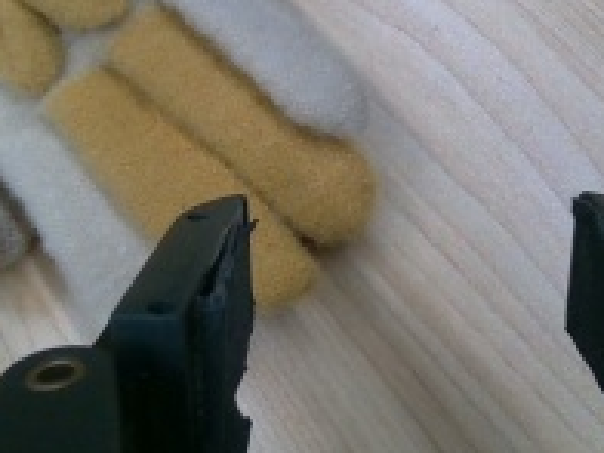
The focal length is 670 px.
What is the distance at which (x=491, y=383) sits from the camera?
0.501 feet

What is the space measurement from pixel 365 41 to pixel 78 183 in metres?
0.079

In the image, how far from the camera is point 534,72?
6.62 inches

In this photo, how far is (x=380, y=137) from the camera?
0.167 meters

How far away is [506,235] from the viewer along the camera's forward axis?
160mm

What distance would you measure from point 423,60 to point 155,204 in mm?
77

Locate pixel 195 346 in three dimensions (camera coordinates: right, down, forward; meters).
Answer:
(-0.011, 0.013, 0.074)

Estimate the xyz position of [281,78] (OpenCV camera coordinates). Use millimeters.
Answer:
(-4, -34, 154)

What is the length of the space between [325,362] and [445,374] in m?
0.028

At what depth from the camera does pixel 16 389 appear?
6.7 centimetres

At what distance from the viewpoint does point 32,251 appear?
167mm

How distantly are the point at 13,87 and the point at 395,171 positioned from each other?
9.2 cm

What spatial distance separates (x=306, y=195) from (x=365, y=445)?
0.057 metres

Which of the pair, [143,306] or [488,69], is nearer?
[143,306]

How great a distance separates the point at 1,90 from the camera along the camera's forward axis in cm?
16.1

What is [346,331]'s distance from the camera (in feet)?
0.515

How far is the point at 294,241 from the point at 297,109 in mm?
30

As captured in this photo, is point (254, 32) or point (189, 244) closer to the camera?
point (189, 244)

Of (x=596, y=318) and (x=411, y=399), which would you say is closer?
(x=596, y=318)

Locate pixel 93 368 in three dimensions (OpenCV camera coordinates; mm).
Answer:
(-20, 14, 69)

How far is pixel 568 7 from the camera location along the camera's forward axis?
0.561 ft
